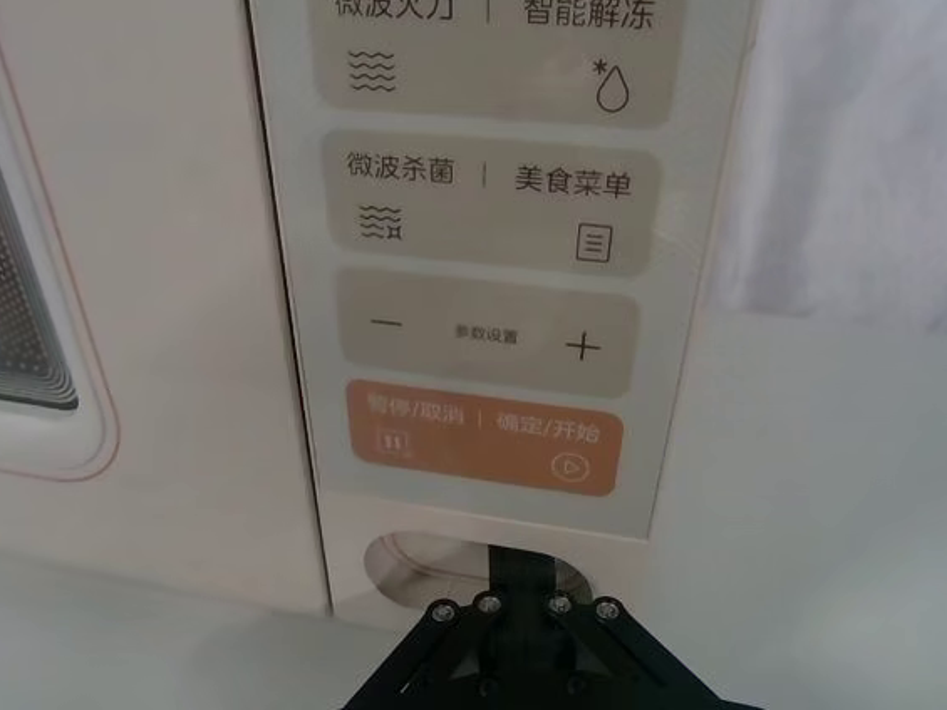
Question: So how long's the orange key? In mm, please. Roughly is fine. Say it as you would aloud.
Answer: Fifty-nine millimetres.

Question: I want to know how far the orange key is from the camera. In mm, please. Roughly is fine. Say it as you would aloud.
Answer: One hundred forty-one millimetres.

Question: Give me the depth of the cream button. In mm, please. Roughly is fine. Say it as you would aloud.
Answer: One hundred sixty-seven millimetres.

